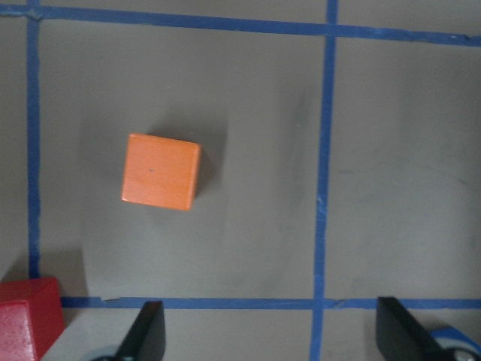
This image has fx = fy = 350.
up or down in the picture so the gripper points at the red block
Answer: The answer is down.
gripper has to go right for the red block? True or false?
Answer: false
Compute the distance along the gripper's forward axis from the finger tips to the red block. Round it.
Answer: I'd say 0.09 m.
